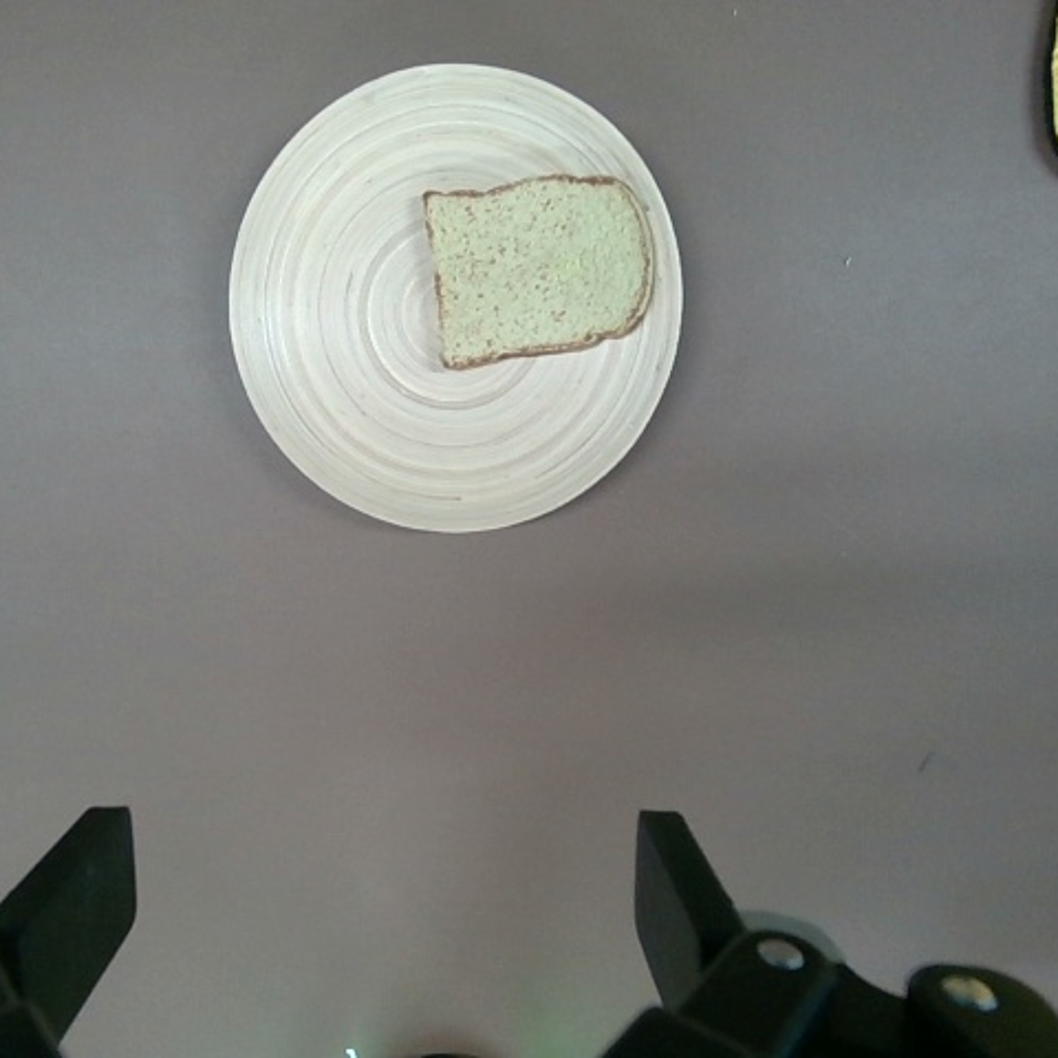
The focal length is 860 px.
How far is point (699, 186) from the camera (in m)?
0.583
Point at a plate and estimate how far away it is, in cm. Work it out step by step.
Pixel: (424, 446)
Edges: (455, 65), (455, 532)
Apparent size = 532 − 65 = 467 px
Physical size ≈ 30.1 cm
Distance = focal length × physical size ÷ apparent size = 860 × 30.1 ÷ 467 = 55.4 cm
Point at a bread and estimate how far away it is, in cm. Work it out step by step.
Pixel: (543, 258)
Edges: (435, 281), (651, 251)
Apparent size = √((651 − 435)² + (281 − 251)²) = 218 px
Physical size ≈ 14.1 cm
Distance = focal length × physical size ÷ apparent size = 860 × 14.1 ÷ 218 = 55.6 cm
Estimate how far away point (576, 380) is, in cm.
58.5
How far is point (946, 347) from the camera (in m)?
0.593
